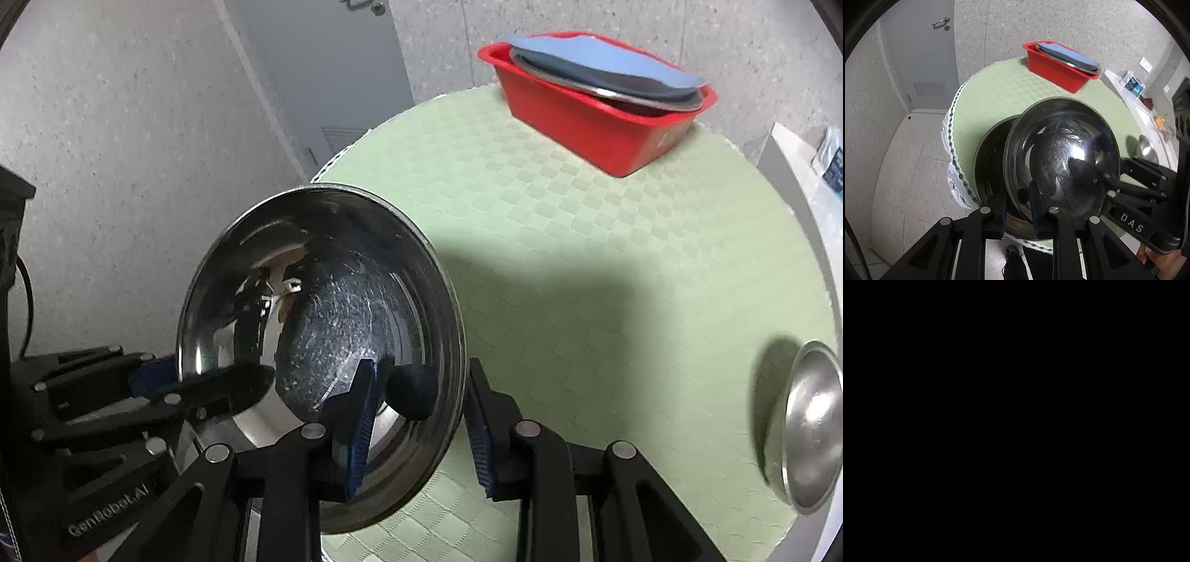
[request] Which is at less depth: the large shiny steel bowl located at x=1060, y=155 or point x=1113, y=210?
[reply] point x=1113, y=210
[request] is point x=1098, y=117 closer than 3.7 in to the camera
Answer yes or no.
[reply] No.
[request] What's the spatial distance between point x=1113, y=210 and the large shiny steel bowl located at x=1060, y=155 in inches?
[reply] 3.8
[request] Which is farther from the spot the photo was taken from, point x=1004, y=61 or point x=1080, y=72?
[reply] point x=1004, y=61
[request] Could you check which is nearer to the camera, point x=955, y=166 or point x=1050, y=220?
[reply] point x=1050, y=220
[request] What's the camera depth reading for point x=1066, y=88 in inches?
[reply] 13.6
